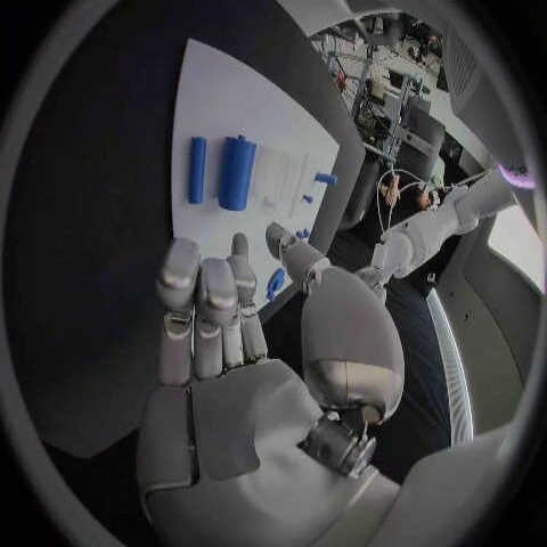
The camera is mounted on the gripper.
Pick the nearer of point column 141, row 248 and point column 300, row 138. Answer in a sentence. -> Point column 141, row 248 is closest.
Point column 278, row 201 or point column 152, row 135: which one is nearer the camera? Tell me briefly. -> Closer: point column 152, row 135
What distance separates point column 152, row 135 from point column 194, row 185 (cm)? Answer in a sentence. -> It comes to 6cm.
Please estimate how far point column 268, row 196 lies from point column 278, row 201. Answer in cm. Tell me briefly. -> Best guess: 3cm.
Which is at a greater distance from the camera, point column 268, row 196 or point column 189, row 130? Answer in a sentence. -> Point column 268, row 196 is farther.
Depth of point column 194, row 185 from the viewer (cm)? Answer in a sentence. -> That's 12cm.
